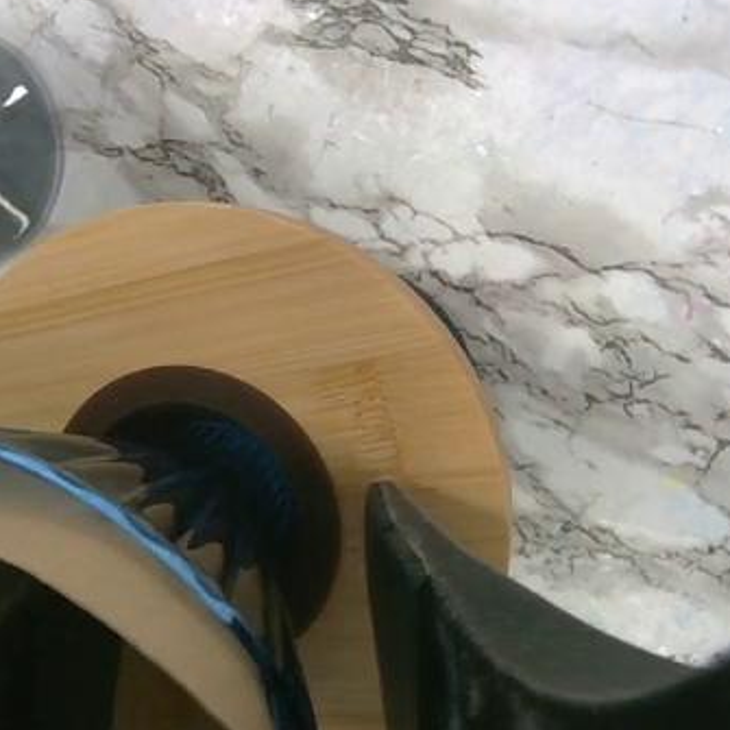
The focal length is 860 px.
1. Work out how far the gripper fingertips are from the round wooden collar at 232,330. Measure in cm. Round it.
3
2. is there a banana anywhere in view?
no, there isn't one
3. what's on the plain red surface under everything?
the surface isn't plain red, it's marbled grey and white
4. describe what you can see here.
a round, light wooden piece with a dark hole in it sits on a grey and white marbled surface. a clear ribbed item with a blue edge is over the hole, and a dark gripper finger comes in from the lower right. part of a dark, shiny round object shows at the left edge.
